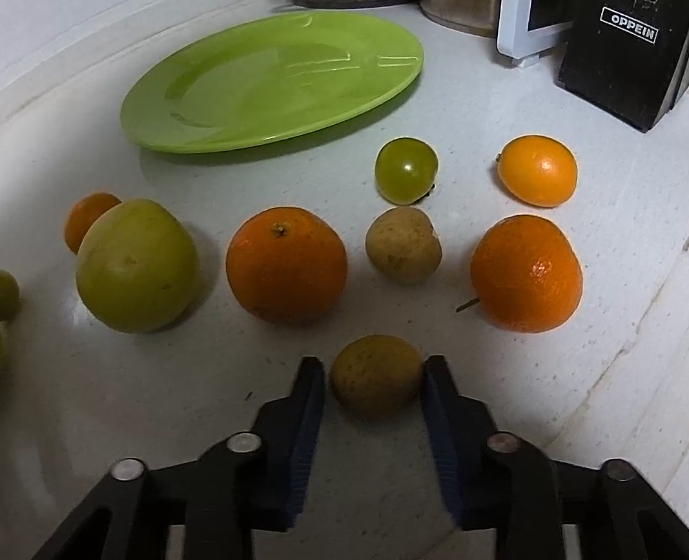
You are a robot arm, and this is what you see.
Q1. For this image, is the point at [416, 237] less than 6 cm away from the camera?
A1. no

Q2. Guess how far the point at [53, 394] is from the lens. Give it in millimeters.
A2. 136 mm

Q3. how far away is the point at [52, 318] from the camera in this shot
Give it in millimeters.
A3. 160 mm

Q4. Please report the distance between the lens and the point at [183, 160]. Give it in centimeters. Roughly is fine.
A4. 22 cm

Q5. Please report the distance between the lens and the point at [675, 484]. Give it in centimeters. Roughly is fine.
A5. 9 cm

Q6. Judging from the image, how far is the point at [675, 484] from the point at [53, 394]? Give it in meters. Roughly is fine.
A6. 0.25 m

